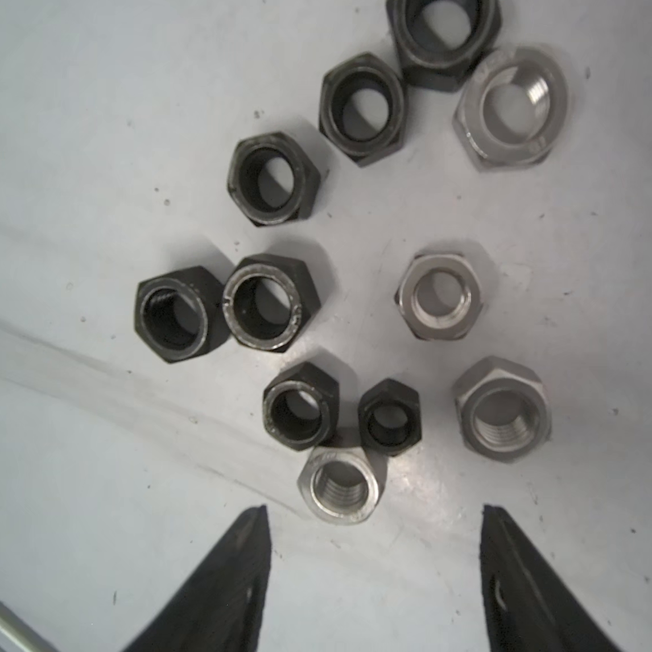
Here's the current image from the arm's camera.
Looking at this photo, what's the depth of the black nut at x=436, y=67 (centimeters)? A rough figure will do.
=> 9
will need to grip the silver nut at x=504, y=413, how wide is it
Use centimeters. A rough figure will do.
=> 2
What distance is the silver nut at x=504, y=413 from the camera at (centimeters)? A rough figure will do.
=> 11
